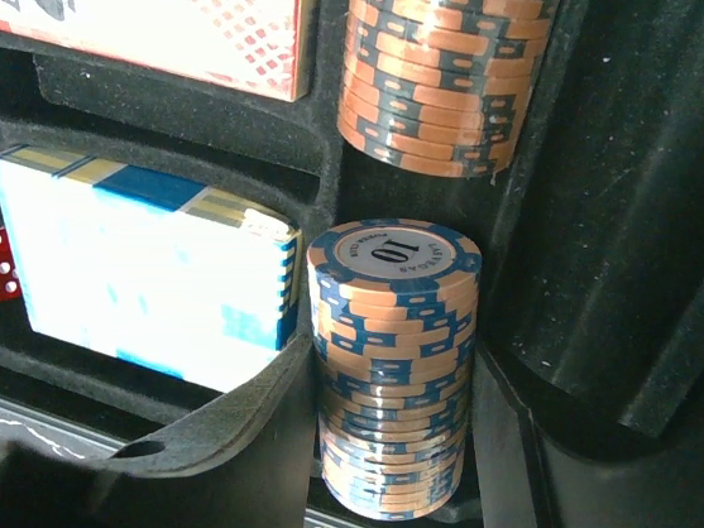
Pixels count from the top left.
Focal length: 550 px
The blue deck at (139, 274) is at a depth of 6.6 inches.
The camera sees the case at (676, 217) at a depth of 5.0 inches.
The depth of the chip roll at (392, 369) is 4.7 inches.
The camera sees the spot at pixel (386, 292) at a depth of 4.4 inches.
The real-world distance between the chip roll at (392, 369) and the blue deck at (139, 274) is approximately 3.5 inches.
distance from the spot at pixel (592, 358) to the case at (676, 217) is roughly 1.9 inches
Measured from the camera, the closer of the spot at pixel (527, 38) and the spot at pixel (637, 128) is the spot at pixel (527, 38).
